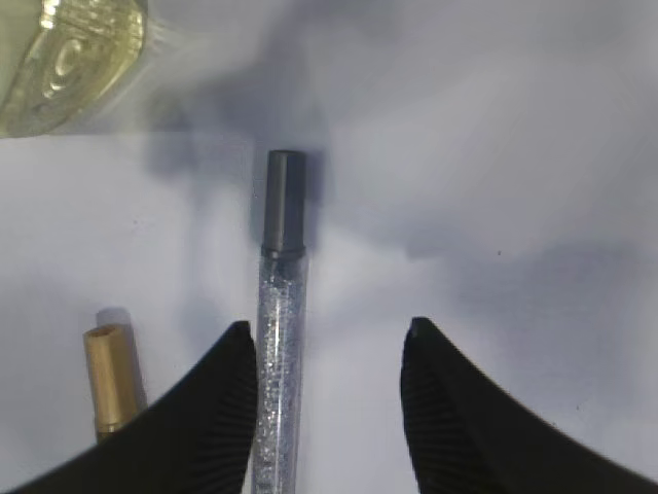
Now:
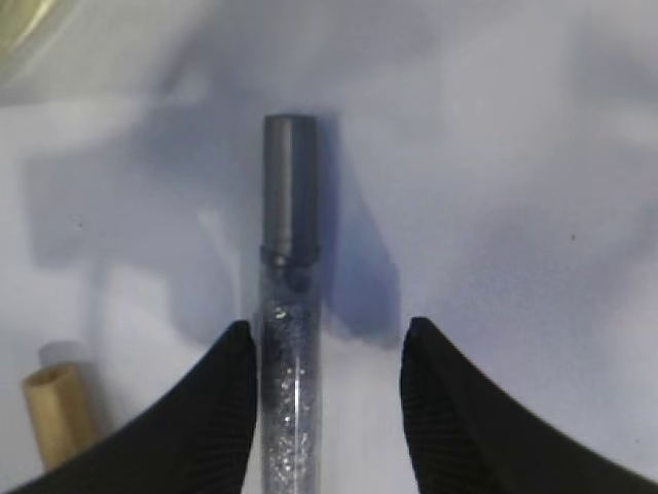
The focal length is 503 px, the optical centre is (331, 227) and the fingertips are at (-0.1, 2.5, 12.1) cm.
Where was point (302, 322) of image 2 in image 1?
[289, 302]
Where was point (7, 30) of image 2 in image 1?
[93, 88]
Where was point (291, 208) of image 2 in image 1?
[284, 217]
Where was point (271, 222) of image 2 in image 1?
[269, 226]
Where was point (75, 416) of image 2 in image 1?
[119, 361]
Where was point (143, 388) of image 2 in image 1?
[169, 344]
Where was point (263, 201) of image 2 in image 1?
[264, 210]
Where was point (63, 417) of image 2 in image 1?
[110, 361]
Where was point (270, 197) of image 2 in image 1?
[269, 207]
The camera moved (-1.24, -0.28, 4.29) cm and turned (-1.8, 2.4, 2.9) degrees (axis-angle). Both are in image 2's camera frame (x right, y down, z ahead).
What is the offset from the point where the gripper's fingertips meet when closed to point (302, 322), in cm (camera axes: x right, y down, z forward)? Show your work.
Same point in image 1: (289, 302)
Lens distortion: small
Corrected for the turn = (289, 302) rotated by (1.8, -2.4, -2.9) degrees = (271, 289)
Parallax in y = 289 - 322 = -33 px
Pixels from centre = 289 - 227 = 62 px
Depth = (focal length × move down - pixels from centre × move ahead) / parallax = (503 × (-0.28) - 62 × 4.29) / (-33) = (-140.84 - 265.98) / (-33) = -406.82 / (-33) = 12.3 cm
Right of the camera = (x - centre x) × depth / focal length = (302 - 331) × 12.3 / 503 = -0.7 cm
Down from the camera = (y - centre y) × depth / focal length = (322 - 227) × 12.3 / 503 = 2.3 cm
Offset = (right, down, depth) - fingertips = (-0.7, 2.3, 12.3) - (-0.1, 2.5, 12.1) = (-0.6, -0.2, 0.2) cm
Between the fingers? yes
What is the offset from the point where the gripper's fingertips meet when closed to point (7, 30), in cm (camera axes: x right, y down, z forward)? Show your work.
Same point in image 1: (93, 88)
Lens distortion: small
Corrected for the turn = (93, 88) rotated by (1.8, -2.4, -2.9) degrees = (57, 81)
Parallax in y = 81 - 30 = 51 px
Pixels from centre = 81 - 227 = -146 px
Depth = (focal length × move down - pixels from centre × move ahead) / parallax = (503 × (-0.28) - (-146) × 4.29) / 51 = (-140.84 - (-626.34)) / 51 = 485.5 / 51 = 9.5 cm
Right of the camera = (x - centre x) × depth / focal length = (7 - 331) × 9.5 / 503 = -6.1 cm
Down from the camera = (y - centre y) × depth / focal length = (30 - 227) × 9.5 / 503 = -3.7 cm
Offset = (right, down, depth) - fingertips = (-6.1, -3.7, 9.5) - (-0.1, 2.5, 12.1) = (-6.0, -6.2, -2.6) cm
Between the fingers? no
